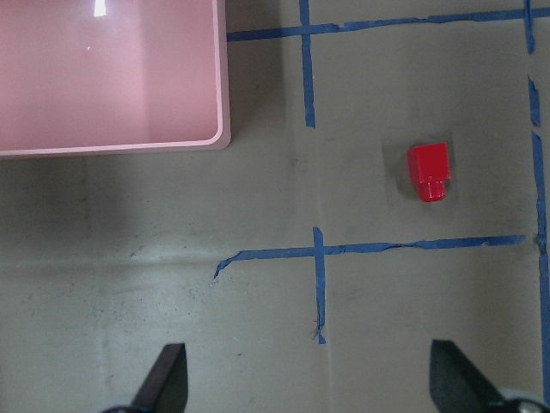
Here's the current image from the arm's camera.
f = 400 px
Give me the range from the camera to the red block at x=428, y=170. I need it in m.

Looks like 0.397 m.

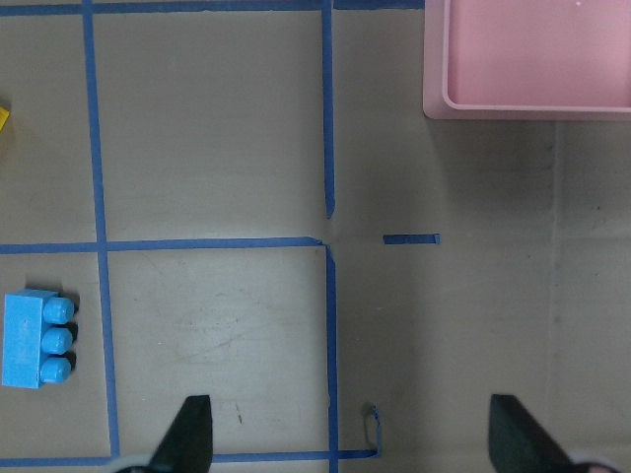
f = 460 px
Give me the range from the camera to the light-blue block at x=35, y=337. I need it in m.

Looks like 0.458 m.

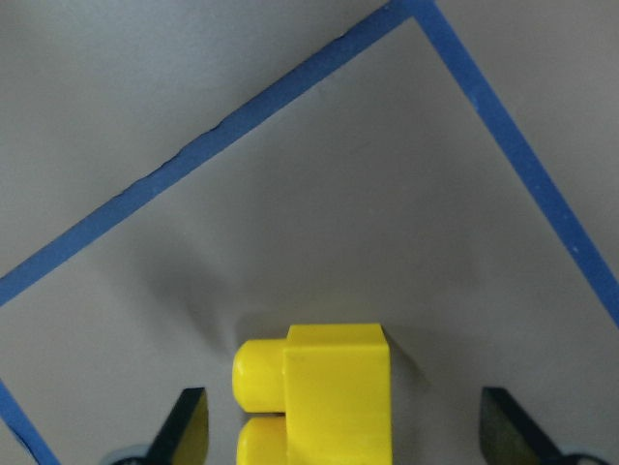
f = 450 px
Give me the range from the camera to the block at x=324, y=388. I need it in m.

Looks like 0.158 m.

